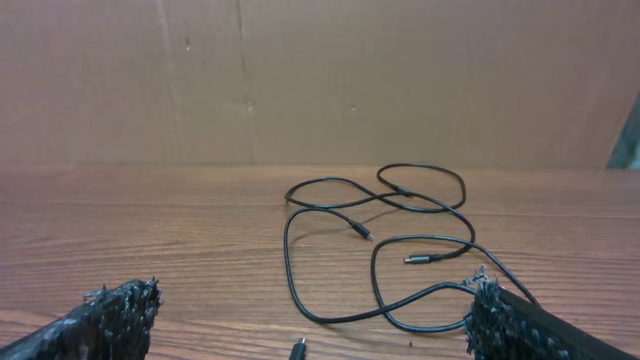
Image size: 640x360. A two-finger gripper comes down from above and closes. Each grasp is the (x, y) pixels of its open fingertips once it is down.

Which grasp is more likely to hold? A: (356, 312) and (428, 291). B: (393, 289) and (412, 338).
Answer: B

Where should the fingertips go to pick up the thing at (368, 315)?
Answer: [[373, 304], [380, 327]]

